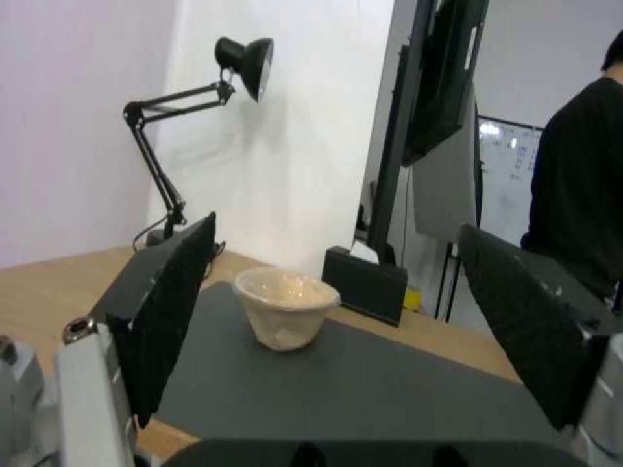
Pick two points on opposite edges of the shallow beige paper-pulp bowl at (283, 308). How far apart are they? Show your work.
Actual size ≈ 14.7 cm
Endpoints: (232, 283), (320, 327)
Size in pixels = √((320 - 232)² + (327 - 283)²) = 98 px
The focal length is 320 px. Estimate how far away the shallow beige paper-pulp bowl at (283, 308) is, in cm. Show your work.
Depth = focal length · actual size / size in pixels = 320 · 14.7 / 98 = 48.0 cm
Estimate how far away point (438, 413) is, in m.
0.45
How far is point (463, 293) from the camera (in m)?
2.83
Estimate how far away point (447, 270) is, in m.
2.82
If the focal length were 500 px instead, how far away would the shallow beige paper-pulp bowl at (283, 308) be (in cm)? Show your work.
Depth = focal length · actual size / size in pixels = 500 · 14.7 / 98 = 75.0 cm
